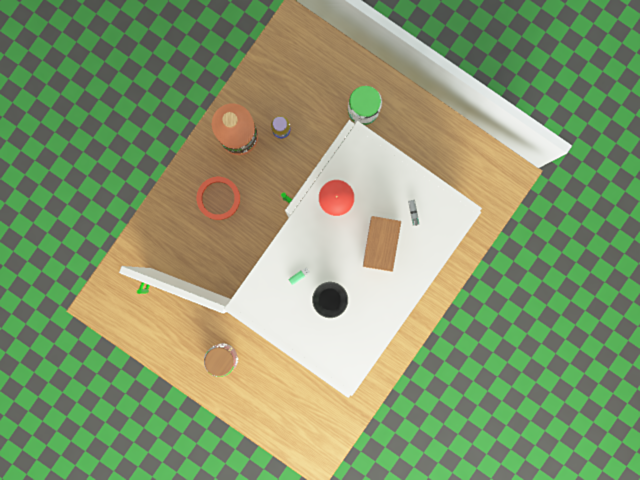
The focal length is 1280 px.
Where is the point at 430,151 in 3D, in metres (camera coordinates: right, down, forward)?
(0.255, -0.204, 2.962)

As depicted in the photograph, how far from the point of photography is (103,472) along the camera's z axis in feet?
12.62

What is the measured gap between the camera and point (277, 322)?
250.9 centimetres

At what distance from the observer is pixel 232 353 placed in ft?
9.36

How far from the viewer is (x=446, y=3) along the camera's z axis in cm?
389.3

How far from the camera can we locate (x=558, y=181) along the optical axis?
3.88 meters

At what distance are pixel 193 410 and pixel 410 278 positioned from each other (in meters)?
1.52

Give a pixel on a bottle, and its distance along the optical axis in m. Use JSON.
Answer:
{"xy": [280, 127], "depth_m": 2.843}

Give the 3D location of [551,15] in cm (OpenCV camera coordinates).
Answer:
(70.2, -68.1, 389.3)

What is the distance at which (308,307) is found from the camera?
2.51 metres

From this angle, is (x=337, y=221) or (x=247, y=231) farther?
(x=247, y=231)

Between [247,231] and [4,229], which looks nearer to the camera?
[247,231]

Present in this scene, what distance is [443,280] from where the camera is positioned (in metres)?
2.95

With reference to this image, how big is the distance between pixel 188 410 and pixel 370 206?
1538mm

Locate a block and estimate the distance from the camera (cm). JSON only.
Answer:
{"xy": [382, 244], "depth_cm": 245.2}

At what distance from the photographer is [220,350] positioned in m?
2.83

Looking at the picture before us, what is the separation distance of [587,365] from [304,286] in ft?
5.29

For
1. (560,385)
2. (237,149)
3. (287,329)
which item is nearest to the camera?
(287,329)

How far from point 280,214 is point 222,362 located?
1.225 feet
